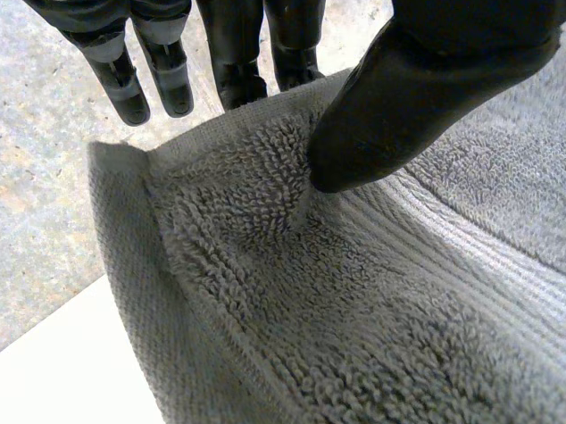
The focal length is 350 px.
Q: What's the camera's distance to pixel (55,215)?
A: 48 cm
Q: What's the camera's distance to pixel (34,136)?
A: 46 cm
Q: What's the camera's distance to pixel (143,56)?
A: 51 cm
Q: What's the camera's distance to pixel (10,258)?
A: 46 cm
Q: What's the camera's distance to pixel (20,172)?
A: 45 cm
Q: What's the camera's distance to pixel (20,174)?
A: 45 cm
